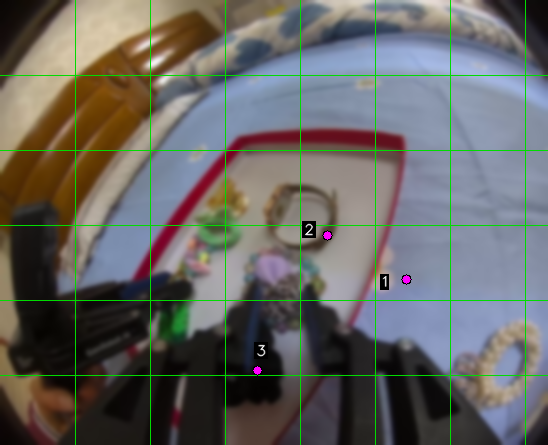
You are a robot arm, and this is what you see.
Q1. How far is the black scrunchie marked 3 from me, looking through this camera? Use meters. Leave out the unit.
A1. 0.104

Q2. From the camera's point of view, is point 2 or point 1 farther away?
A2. point 2

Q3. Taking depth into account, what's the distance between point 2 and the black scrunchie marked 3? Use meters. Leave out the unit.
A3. 0.103

